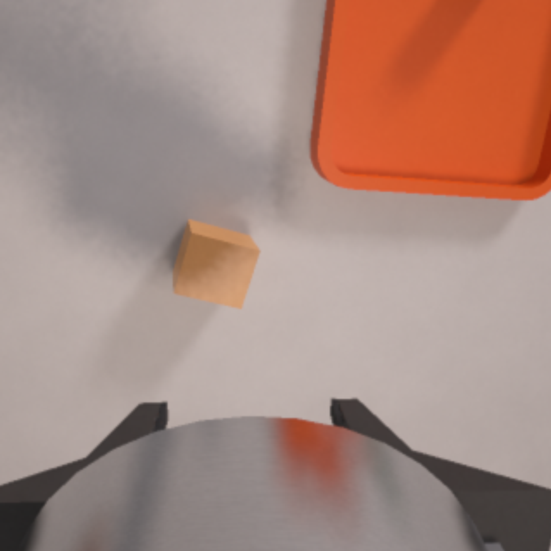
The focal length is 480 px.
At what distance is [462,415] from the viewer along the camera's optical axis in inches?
13.39

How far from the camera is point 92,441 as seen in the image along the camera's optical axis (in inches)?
11.23

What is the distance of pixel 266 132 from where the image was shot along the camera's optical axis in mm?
249

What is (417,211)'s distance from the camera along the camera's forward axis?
0.930ft

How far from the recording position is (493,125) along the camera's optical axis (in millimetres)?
273

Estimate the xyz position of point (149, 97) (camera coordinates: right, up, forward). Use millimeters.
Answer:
(-62, 89, 231)

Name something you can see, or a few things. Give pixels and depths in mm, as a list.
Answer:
- block [215, 265]: 235 mm

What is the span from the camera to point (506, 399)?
0.344 m

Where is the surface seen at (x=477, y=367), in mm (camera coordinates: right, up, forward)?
(132, -58, 330)

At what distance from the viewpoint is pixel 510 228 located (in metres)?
0.301

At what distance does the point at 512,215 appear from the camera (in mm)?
298
